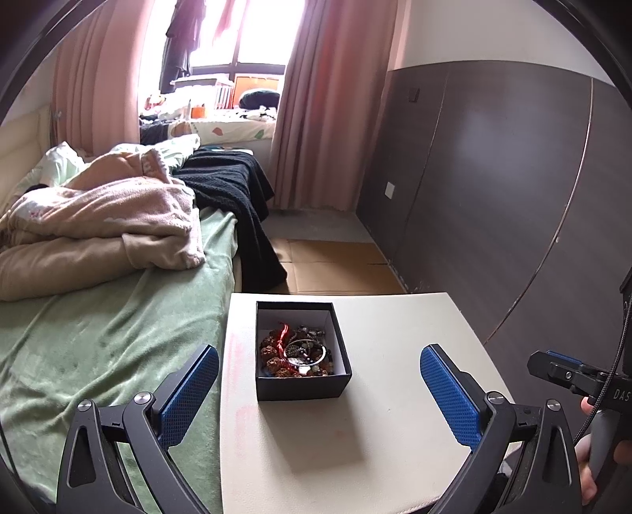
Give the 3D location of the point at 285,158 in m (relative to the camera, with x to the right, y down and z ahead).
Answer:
(-0.200, -0.726, 1.390)

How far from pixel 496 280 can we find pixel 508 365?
0.282 m

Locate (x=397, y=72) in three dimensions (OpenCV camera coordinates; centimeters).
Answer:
(50.1, -127.7, 107.5)

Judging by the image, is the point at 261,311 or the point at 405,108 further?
the point at 405,108

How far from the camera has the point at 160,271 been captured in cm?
38.2

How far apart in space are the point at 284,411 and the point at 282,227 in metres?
1.351

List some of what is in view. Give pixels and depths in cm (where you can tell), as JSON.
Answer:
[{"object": "black open box", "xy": [302, 386], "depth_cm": 23.7}, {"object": "white table", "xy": [395, 415], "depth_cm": 25.7}, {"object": "bed", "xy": [99, 336]}, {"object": "dark panelled wall", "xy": [494, 178], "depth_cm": 62.0}]

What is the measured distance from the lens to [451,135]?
2.590 ft

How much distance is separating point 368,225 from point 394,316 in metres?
1.295

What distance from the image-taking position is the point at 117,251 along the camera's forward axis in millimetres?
319

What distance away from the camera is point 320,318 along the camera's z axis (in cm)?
33.6

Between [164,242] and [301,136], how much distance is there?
1.254 metres

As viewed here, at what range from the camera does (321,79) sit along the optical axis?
1122mm

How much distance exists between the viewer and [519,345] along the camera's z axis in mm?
525

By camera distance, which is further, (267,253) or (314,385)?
(267,253)

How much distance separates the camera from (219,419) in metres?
0.224

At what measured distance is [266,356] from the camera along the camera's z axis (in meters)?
0.263

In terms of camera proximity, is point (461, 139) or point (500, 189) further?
point (461, 139)
